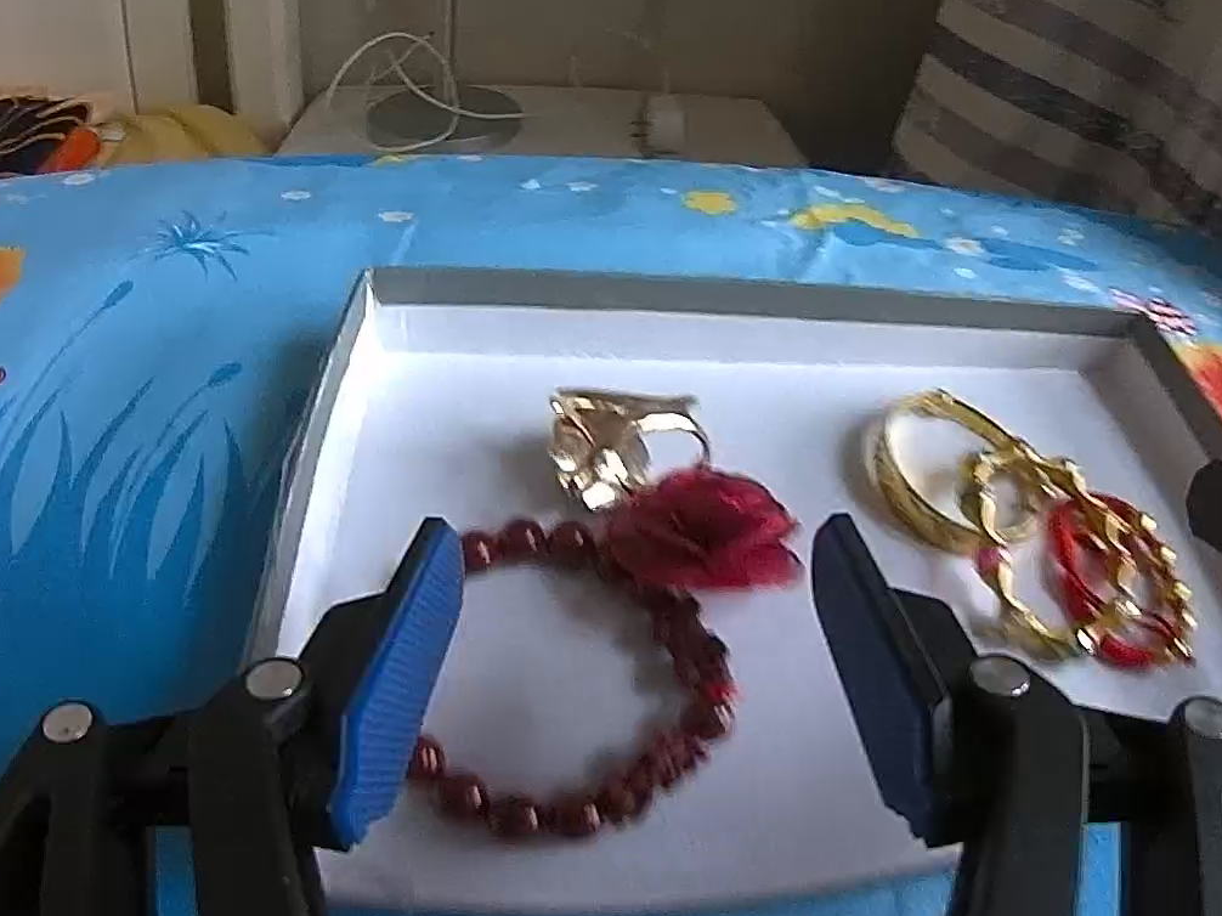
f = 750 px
[request] Tell me the distance from the viewpoint to the white tray.
1: 21.1 centimetres
2: 30.4 centimetres
3: 43.8 centimetres
[reply] 1
[request] The length of the red flower at pixel (705, 527) is what?
1: 4.5 centimetres
2: 3.1 centimetres
[reply] 1
[request] For my lab report, what is the width of the red flower at pixel (705, 527)?
1: 2.9 centimetres
2: 4.0 centimetres
[reply] 1
[request] Tell me the distance between the camera and the red flower at pixel (705, 527).
1: 97.2 centimetres
2: 54.2 centimetres
3: 30.2 centimetres
4: 16.8 centimetres
[reply] 4
[request] What depth would a depth sensor at the camera report for the blue cartoon bedsheet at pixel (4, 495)?
1: 16.0 centimetres
2: 8.1 centimetres
[reply] 1
